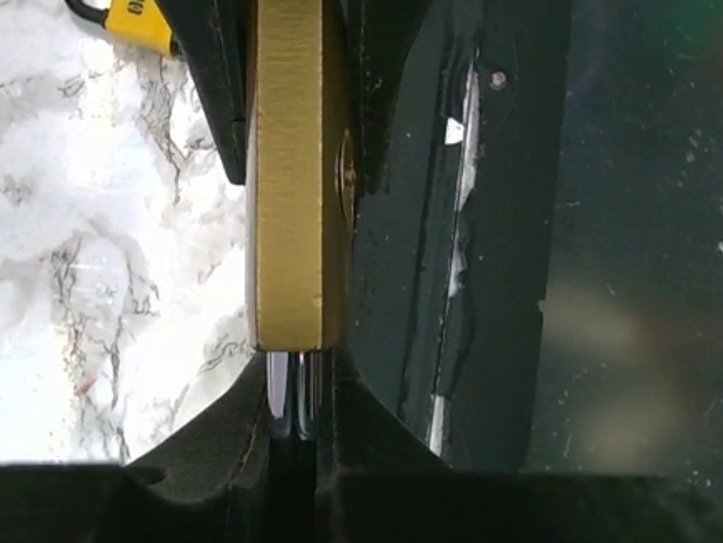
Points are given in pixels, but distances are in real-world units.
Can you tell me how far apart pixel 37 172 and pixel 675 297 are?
15.24 inches

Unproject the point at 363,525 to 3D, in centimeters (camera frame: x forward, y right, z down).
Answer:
(3.2, 0.0, 1.3)

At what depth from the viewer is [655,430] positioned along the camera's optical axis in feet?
1.370

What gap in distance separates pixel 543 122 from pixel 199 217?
8.53 inches

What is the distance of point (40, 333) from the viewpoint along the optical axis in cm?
32.5

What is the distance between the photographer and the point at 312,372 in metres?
0.109

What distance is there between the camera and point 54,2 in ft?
1.091

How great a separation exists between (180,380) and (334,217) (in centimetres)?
27.6

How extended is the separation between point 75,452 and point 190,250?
119 mm

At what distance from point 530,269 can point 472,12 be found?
15.9cm

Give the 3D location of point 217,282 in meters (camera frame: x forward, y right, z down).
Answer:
(0.350, -0.078, 0.006)

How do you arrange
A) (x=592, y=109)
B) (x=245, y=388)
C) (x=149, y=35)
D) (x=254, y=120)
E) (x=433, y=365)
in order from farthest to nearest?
(x=592, y=109) > (x=433, y=365) > (x=149, y=35) > (x=245, y=388) > (x=254, y=120)

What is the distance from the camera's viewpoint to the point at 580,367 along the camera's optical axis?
40.5cm

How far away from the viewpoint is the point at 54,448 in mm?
325

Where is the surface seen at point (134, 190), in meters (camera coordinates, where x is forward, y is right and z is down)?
(0.340, -0.120, -0.043)

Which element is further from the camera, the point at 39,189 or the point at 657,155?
the point at 657,155

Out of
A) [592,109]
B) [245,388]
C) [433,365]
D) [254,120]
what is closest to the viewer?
[254,120]

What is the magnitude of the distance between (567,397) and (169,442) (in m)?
0.355

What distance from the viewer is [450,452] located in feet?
1.249

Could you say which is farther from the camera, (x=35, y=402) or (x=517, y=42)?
(x=517, y=42)

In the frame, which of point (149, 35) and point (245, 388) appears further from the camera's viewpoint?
point (149, 35)

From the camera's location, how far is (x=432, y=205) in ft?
1.264

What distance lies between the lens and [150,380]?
0.339m
